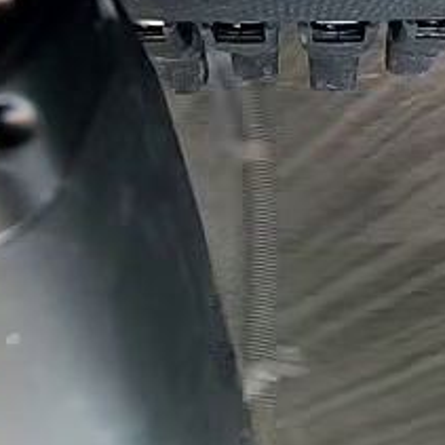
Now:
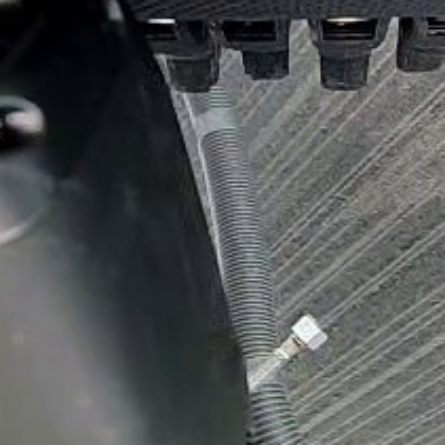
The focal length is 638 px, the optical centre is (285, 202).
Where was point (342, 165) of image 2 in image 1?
[366, 194]
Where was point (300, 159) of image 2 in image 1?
[329, 182]
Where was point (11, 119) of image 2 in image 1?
on the gripper
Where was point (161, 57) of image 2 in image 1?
on the gripper
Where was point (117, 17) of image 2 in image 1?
on the gripper
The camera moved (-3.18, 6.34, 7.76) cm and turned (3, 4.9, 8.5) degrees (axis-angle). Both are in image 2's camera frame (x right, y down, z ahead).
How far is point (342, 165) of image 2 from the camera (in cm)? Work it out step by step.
Same point in image 1: (366, 194)
Lens distortion: small
With the camera's turn undone = (366, 194) rotated by (-3, -4.9, -8.5) degrees = (312, 219)
Shift in y = 219 - 165 = 54 px
Pixels from centre = 219 - 202 = 17 px
Depth = (focal length * move down - pixels from centre * move ahead) / shift = (638 * 6.34 - 17 * 7.76) / 54 = (4044.92 - 131.92) / 54 = 3913 / 54 = 72.5 cm
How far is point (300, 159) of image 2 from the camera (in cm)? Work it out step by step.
Same point in image 1: (329, 182)
Lens distortion: small
With the camera's turn undone = (329, 182) rotated by (-3, -4.9, -8.5) degrees = (274, 213)
Shift in y = 213 - 159 = 54 px
Pixels from centre = 213 - 202 = 11 px
Depth = (focal length * move down - pixels from centre * move ahead) / shift = (638 * 6.34 - 11 * 7.76) / 54 = (4044.92 - 85.36) / 54 = 3959.56 / 54 = 73.3 cm
